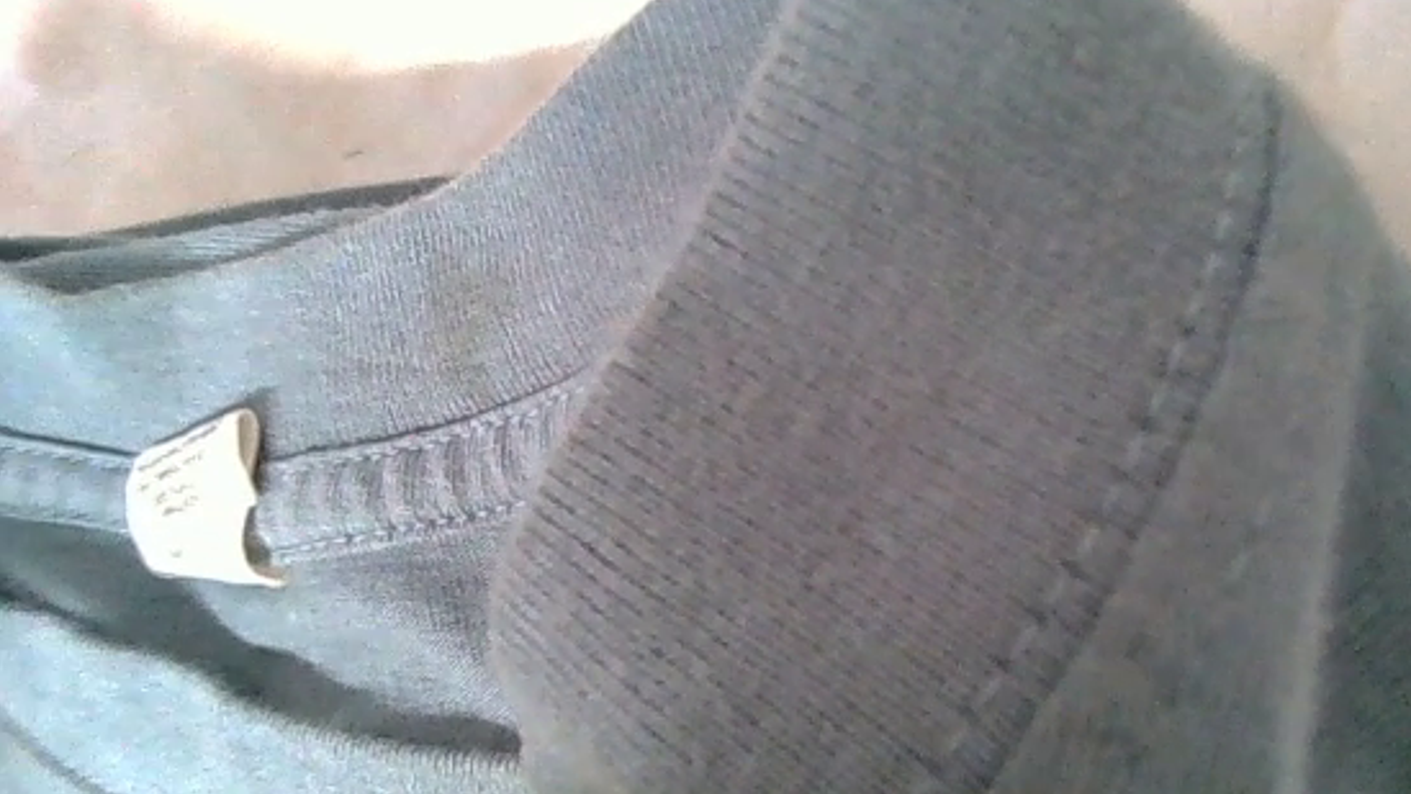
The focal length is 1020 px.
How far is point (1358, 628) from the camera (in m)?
0.069
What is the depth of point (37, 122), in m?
0.200
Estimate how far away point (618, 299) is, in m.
0.090
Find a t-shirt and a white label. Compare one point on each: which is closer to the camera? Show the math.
T-shirt: at (908, 481), depth ≈ 5.8 cm
White label: at (188, 499), depth ≈ 10.9 cm
Comparison: 5.8 < 10.9
Closer to the camera: t-shirt
